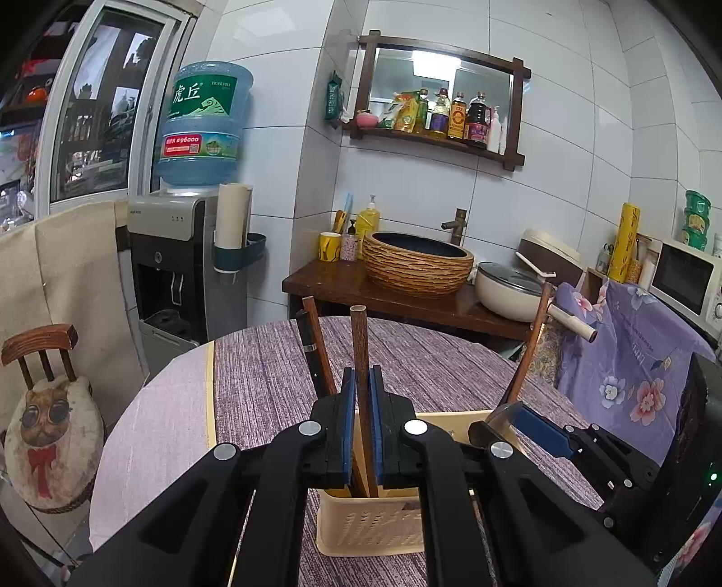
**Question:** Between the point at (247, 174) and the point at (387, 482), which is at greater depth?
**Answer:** The point at (247, 174).

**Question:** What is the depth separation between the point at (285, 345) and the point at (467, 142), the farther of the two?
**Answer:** 374 millimeters.

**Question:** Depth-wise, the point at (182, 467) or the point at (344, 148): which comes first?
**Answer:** The point at (182, 467).

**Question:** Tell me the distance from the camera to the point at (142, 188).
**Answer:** 652 millimeters.

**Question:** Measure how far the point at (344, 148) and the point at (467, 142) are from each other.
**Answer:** 512 millimeters.

